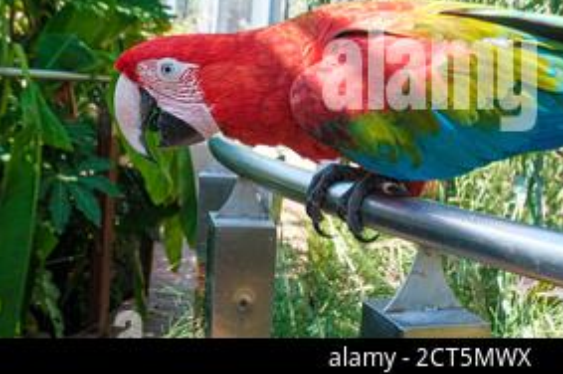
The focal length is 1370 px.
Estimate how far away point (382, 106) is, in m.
1.44
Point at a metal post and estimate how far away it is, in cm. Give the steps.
Position in the image: (241, 265)
Edge pixels: (235, 337), (245, 180)
Span in the image = √((245 − 235)² + (337 − 180)²) = 157 px
Real span ≈ 16.5 cm
Distance from the camera = focal length × real span ÷ span in the image = 1370 × 16.5 ÷ 157 = 144.0 cm
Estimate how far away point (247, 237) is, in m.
1.44
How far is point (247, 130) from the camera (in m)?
1.53
